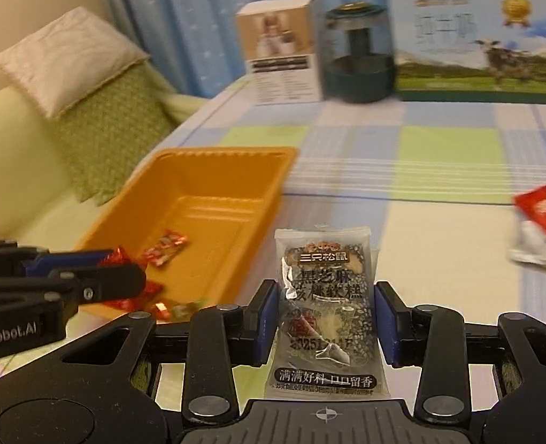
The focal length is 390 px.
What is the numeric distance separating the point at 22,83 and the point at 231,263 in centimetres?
122.0

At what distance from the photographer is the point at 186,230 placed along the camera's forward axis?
1.674 ft

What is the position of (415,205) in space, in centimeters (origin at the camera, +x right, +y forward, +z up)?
(16.3, 44.0, 1.8)

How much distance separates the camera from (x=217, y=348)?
8.0cm

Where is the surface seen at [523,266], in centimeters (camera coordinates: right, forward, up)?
(24.1, 33.5, -4.8)

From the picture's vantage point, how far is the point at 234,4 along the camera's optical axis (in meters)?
1.08

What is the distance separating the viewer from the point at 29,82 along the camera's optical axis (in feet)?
3.61

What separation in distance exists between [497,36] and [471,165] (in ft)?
0.77

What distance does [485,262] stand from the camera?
35.3cm

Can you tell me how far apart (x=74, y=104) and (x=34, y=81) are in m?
0.17

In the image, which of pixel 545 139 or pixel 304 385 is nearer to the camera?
pixel 304 385

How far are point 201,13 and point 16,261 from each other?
4.195ft

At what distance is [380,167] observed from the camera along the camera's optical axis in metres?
0.51

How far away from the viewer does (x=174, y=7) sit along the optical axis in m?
1.24

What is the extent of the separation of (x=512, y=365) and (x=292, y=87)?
693 millimetres

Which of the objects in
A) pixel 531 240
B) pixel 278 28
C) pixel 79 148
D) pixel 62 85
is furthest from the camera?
pixel 79 148

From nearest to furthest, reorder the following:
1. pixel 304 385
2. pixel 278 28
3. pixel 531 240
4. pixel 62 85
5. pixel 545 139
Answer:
pixel 304 385 → pixel 531 240 → pixel 545 139 → pixel 278 28 → pixel 62 85

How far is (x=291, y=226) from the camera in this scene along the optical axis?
1.534 feet

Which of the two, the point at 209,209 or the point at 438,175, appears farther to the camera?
the point at 209,209

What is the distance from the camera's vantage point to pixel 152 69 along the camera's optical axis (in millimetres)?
1484

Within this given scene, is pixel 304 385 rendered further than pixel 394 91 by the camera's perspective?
No

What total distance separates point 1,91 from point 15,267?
4.470 ft

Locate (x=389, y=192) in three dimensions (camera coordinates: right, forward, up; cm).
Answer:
(14.0, 47.0, 3.5)
